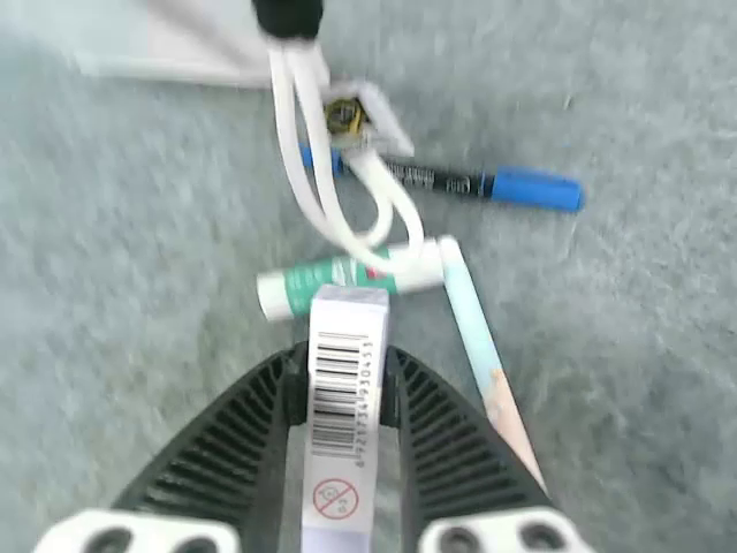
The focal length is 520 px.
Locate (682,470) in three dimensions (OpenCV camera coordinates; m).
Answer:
(0.120, 0.077, 0.206)

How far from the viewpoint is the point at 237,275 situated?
0.815ft

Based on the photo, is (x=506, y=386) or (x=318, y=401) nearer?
(x=318, y=401)

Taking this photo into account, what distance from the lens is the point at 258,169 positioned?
263 mm

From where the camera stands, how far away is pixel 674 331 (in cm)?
22.1

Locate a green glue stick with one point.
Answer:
(347, 280)

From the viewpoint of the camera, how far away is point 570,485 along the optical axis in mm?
209

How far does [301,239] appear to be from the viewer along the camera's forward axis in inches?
9.88

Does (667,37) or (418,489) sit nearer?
(418,489)

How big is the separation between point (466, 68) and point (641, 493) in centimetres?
21.2

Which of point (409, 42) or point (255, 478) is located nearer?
point (255, 478)

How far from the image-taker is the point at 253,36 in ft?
0.944

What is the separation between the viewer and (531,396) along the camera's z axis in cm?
22.0

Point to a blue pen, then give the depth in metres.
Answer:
(461, 183), 0.241 metres

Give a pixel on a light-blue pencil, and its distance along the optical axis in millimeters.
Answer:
(483, 363), 217 millimeters

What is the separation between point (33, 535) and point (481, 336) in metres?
0.213

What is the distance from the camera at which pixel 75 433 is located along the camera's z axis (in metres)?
0.235

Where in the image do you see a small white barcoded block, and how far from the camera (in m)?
(340, 398), 0.123 m

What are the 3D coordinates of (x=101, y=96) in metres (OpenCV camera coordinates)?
(-0.150, -0.098, 0.283)

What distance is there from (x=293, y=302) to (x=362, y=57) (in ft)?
0.461
